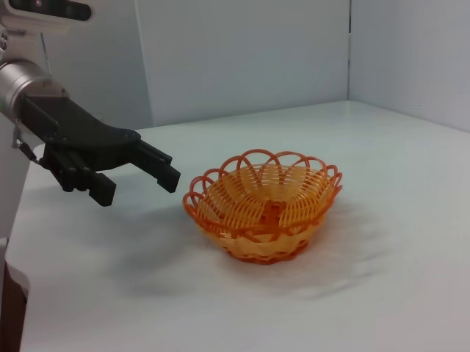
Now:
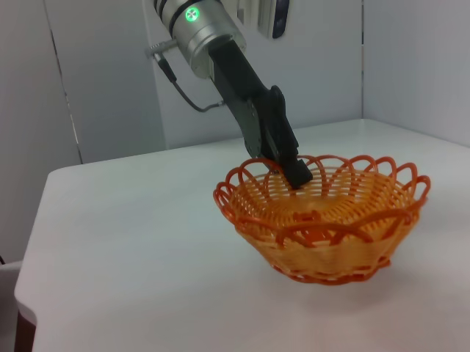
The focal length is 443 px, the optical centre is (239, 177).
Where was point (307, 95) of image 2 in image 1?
[293, 76]
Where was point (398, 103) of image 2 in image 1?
[382, 85]
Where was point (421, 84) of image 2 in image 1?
[405, 66]
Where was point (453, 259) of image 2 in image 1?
[432, 227]
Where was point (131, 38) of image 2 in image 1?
[117, 14]
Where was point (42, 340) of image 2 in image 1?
[35, 300]
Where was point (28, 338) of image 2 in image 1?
[19, 300]
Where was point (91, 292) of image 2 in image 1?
[82, 257]
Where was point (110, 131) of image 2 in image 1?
[94, 109]
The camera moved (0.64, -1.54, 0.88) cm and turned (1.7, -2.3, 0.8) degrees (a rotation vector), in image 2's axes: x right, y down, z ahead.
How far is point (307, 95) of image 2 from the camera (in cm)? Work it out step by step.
Match in image 1: (293, 76)
Lens distortion: small
Without the rotation = (293, 76) rotated by (-1.7, 2.3, -0.8) degrees = (309, 88)
Parallax in y = 88 - 95 = -7 px, too small to triangulate
Depth by eye ≈ 84.5 cm
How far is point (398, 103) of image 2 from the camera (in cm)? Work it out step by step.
Match in image 1: (382, 85)
Lens distortion: small
Without the rotation = (382, 85) rotated by (-1.7, 2.3, -0.8) degrees = (400, 95)
Parallax in y = 95 - 103 = -8 px, too small to triangulate
Depth by eye ≈ 77.9 cm
